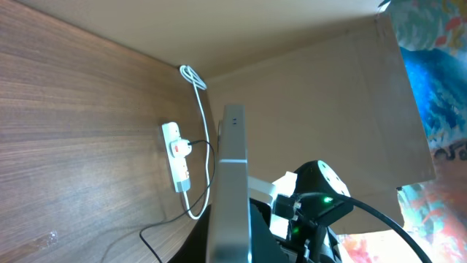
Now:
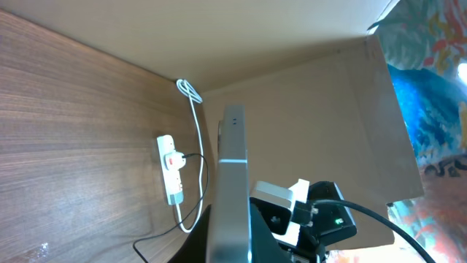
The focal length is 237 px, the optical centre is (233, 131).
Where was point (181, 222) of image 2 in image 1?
[189, 209]
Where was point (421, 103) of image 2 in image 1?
[432, 85]
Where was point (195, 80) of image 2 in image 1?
[198, 66]
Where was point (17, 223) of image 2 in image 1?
[25, 211]
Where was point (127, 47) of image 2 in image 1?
[127, 31]
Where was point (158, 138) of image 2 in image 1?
[163, 125]
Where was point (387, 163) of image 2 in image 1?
[397, 146]
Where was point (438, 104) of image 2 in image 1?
[450, 85]
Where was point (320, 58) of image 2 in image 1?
[328, 39]
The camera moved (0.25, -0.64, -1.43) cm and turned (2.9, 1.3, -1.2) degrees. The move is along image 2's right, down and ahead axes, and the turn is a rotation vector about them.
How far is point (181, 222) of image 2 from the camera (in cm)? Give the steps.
Same point in image 1: (189, 209)
Lens distortion: small
Corrected for the turn = (189, 209) rotated by (-2.9, -1.3, 1.2) degrees = (181, 222)
Shift in x = 181 - 181 = 0 px, too small to triangulate
Depth ~ 70.5 cm
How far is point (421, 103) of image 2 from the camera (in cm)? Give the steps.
Same point in image 1: (432, 85)
Lens distortion: small
Corrected for the turn = (432, 85) rotated by (-2.9, -1.3, 1.2) degrees = (422, 102)
Shift in x = 422 - 421 = 1 px, too small to triangulate
Depth ~ 224.9 cm
